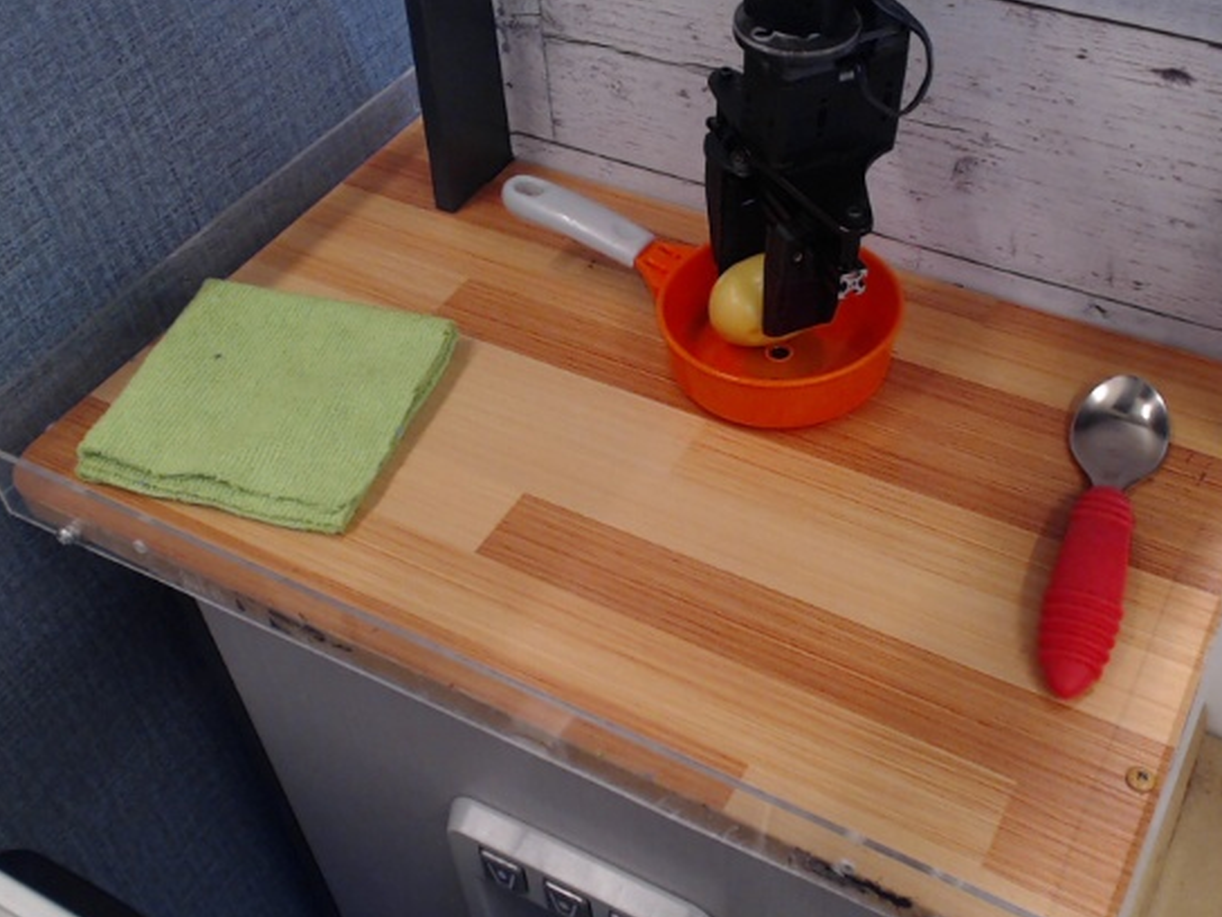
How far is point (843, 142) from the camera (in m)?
0.45
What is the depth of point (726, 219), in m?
0.50
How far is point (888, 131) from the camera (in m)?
0.46
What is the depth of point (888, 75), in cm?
44.0
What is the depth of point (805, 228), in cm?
44.9
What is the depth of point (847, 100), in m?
0.44
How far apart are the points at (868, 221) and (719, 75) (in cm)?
9.7
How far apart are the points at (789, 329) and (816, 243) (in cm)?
3.9
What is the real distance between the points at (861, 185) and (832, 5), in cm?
5.9
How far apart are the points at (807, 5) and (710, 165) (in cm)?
8.9
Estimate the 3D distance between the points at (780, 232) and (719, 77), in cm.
7.3
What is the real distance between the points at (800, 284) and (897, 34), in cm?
8.5
